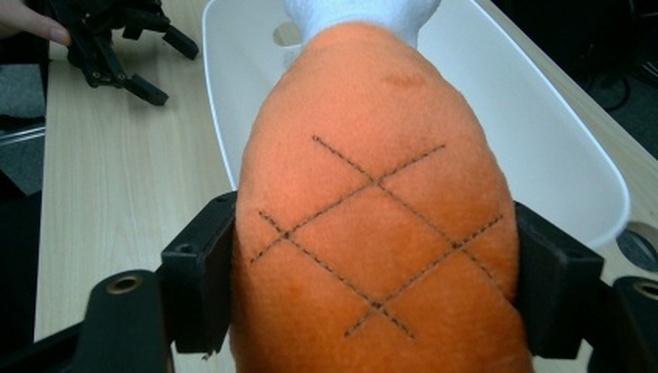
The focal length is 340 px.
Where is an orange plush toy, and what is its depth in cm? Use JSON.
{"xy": [376, 258], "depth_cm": 6.5}
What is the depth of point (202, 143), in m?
0.363
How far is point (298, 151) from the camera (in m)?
0.069
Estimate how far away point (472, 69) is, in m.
0.262
